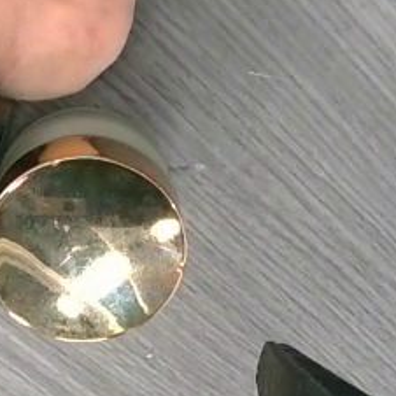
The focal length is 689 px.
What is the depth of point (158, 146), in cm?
21.7
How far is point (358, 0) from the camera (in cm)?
19.7
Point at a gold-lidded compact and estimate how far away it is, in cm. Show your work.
Position in the image: (85, 245)
Opposite edges: (84, 109), (84, 340)
Span in pixels = 340 - 109 = 231 px
Physical span ≈ 6.6 cm
Distance = focal length · physical span / span in pixels = 689 · 6.6 / 231 = 19.7 cm
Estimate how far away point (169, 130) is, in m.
0.215
